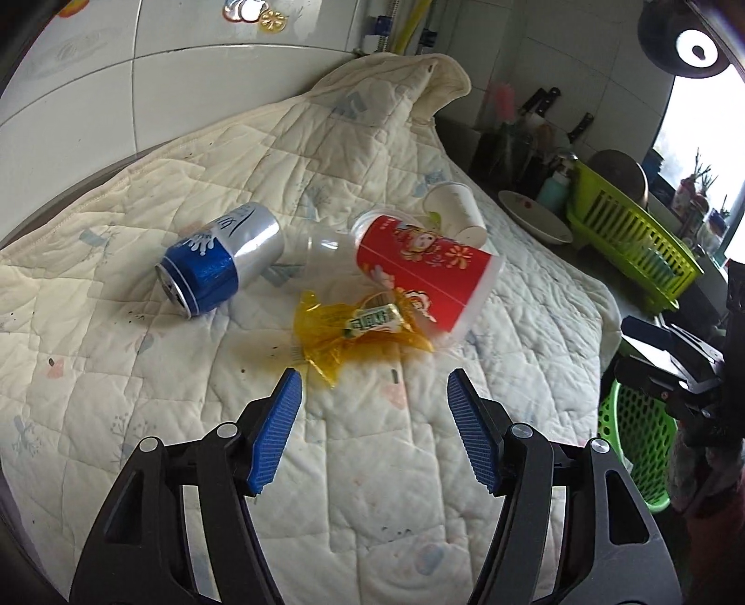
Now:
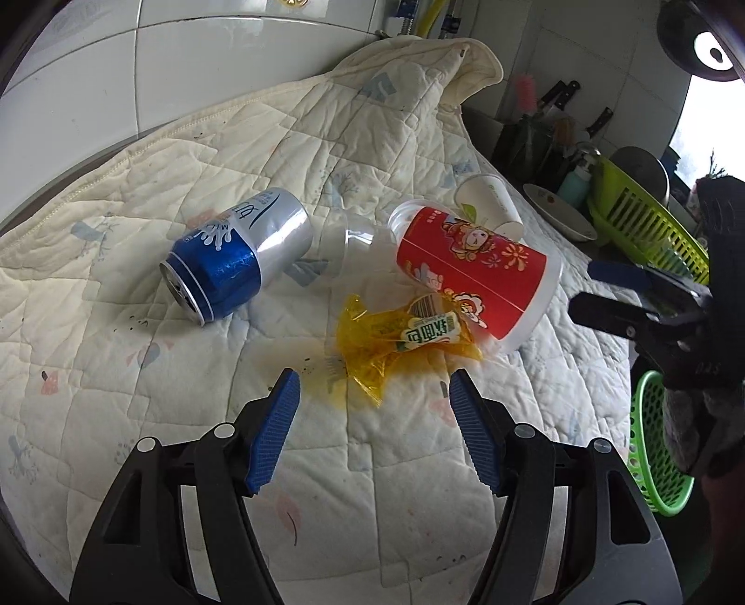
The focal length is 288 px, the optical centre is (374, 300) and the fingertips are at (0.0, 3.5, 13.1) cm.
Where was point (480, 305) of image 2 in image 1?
[427, 301]
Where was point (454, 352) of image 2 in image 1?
[406, 343]
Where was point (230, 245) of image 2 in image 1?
[212, 251]
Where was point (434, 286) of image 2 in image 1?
[388, 285]
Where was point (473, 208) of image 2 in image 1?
[438, 215]
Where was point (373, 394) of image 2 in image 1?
[327, 377]
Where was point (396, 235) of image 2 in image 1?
[358, 241]
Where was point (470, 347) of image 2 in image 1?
[416, 338]
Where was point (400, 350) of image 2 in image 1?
[348, 338]
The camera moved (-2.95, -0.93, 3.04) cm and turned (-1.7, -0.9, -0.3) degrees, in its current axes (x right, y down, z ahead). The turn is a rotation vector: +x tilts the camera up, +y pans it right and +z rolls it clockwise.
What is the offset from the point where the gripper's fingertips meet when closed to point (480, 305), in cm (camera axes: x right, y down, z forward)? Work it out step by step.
In image 1: (427, 301)
Lens distortion: too large to triangulate
Depth ~ 19.2 cm
Right of the camera ~ 7.4 cm
Down from the camera ~ 0.3 cm
Offset = (right, down, depth) - fingertips = (7.4, 0.3, 19.2) - (0.0, 3.5, 13.1) = (7.4, -3.2, 6.1) cm
Between the fingers? no
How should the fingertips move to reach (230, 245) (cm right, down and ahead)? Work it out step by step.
In image 1: (212, 251)
Lens distortion: too large to triangulate
Depth ~ 16.3 cm
Right of the camera ~ -9.1 cm
Down from the camera ~ -3.5 cm
Offset = (right, down, depth) - fingertips = (-9.1, -3.5, 16.3) - (0.0, 3.5, 13.1) = (-9.1, -7.0, 3.2) cm
Between the fingers? no
